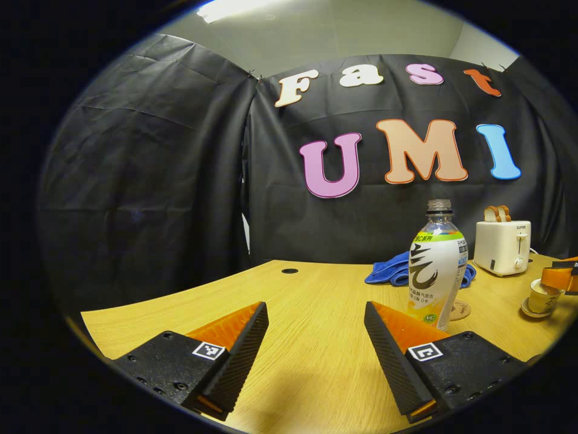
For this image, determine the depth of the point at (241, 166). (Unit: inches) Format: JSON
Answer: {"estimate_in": 37.7}
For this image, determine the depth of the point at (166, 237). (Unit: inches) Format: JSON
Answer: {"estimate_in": 25.5}
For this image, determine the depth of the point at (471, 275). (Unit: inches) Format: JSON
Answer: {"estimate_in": 11.9}
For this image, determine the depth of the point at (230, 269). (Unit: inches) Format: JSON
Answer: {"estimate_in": 32.8}
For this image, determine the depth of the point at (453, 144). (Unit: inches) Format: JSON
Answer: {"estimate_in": 21.0}
